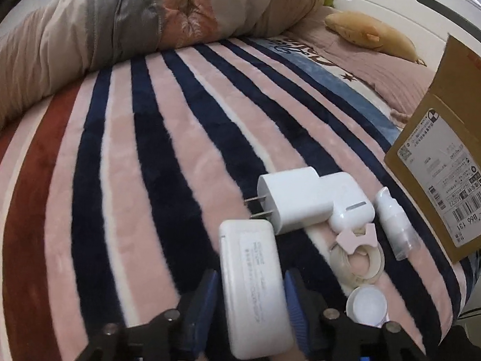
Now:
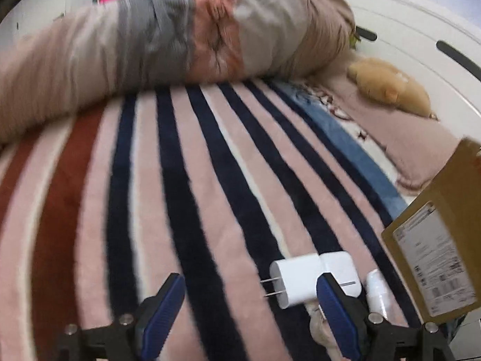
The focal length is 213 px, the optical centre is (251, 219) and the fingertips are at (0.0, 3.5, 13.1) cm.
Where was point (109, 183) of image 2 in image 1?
[81, 138]
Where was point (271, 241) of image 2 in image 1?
[256, 163]
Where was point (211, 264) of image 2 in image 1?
[186, 191]
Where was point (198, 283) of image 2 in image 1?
[169, 213]
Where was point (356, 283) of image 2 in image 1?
[367, 203]
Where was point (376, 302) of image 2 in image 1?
[393, 223]
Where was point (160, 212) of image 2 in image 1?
[130, 149]
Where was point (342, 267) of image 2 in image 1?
[345, 188]
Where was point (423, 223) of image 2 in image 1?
[428, 134]
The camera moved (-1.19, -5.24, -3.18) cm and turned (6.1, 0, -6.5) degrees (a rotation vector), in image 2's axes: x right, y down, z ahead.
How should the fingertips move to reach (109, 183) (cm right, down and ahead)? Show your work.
In image 1: (81, 138)
Lens distortion: too large to triangulate
Depth by eye ≈ 22.0 cm
Right of the camera ≈ -17.6 cm
Down from the camera ≈ -4.4 cm
Offset = (right, down, depth) - fingertips = (-17.6, -4.4, 22.0) - (0.0, 3.5, 13.1) = (-17.6, -7.9, 8.9) cm
Would closing now pinch that exact spot? no
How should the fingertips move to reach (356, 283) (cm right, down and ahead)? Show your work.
In image 1: (367, 203)
Lens distortion: too large to triangulate
Depth by eye ≈ 18.9 cm
Right of the camera ≈ 10.6 cm
Down from the camera ≈ 6.5 cm
Offset = (right, down, depth) - fingertips = (10.6, 6.5, 18.9) - (0.0, 3.5, 13.1) = (10.6, 3.0, 5.8) cm
Would closing now pinch that exact spot? no
